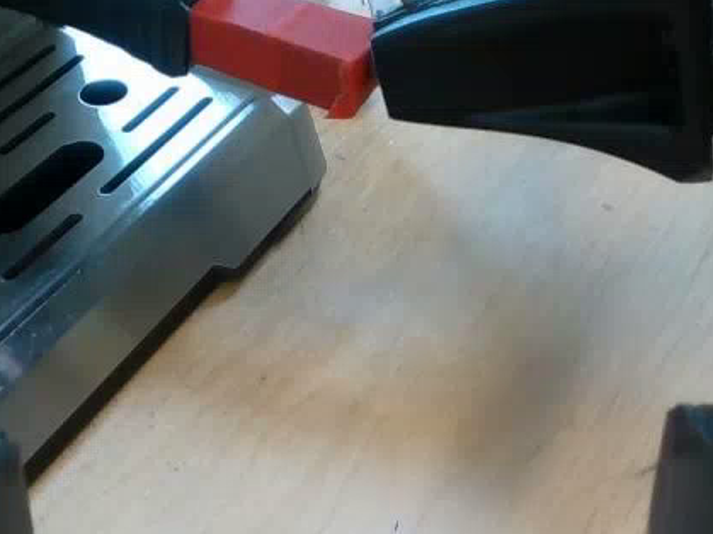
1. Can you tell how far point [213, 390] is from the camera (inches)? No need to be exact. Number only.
14
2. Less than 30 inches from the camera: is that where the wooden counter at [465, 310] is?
yes
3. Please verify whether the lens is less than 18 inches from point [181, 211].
yes
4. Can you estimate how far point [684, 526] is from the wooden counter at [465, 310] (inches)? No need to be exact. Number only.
11
